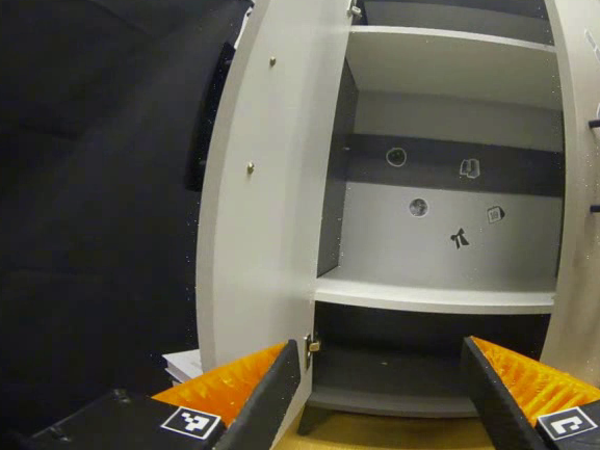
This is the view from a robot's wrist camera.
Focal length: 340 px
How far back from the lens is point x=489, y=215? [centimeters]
59.2 centimeters
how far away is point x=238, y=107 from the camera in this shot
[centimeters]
19.6 centimeters
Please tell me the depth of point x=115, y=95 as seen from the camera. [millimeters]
646 millimeters
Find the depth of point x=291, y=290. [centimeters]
34.0 centimeters
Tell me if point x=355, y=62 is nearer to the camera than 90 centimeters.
Yes
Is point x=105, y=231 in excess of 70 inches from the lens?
No
